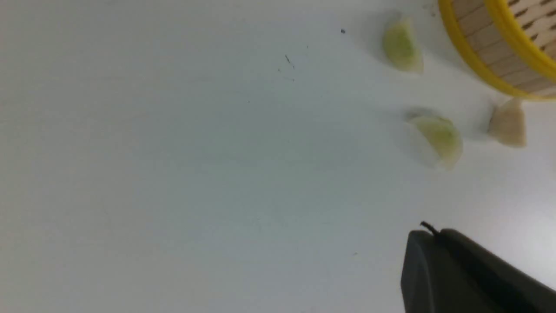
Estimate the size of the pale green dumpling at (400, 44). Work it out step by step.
True size ≈ 4.7 cm
Edge pixels: (393, 24), (410, 72)
Apparent size = √((410 - 393)² + (72 - 24)²) = 51 px
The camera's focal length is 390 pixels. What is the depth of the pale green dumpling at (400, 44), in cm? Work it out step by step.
Depth = focal length × true size / apparent size = 390 × 4.7 / 51 = 35.9 cm
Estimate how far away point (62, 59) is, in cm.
28.8
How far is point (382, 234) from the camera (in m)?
0.344
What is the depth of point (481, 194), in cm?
37.8
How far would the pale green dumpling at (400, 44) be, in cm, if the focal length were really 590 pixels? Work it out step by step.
Depth = focal length × true size / apparent size = 590 × 4.7 / 51 = 54.4 cm
